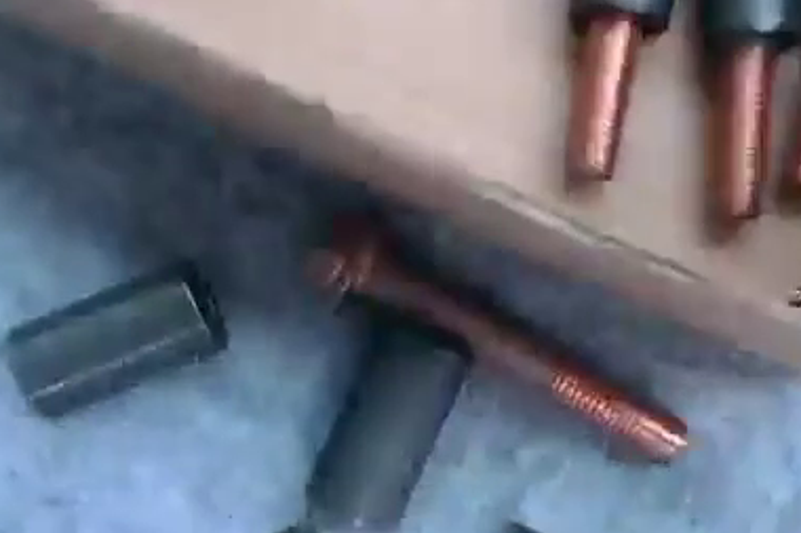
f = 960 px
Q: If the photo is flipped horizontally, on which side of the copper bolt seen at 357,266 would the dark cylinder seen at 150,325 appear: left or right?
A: right
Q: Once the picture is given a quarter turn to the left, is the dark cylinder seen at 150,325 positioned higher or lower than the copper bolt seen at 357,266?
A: lower
